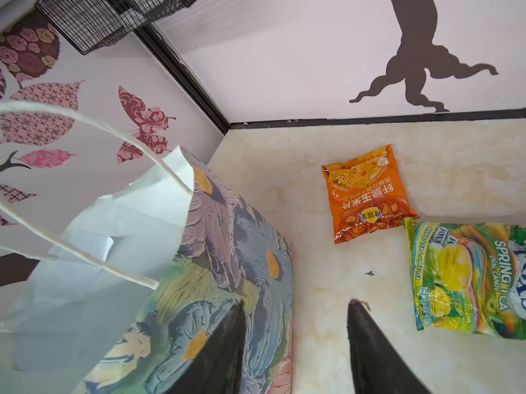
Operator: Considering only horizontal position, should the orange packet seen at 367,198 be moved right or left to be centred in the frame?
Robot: left
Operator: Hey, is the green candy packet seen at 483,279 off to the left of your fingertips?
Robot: no
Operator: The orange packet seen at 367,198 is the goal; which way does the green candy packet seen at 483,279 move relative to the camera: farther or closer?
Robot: farther
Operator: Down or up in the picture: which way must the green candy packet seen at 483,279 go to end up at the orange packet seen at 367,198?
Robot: up
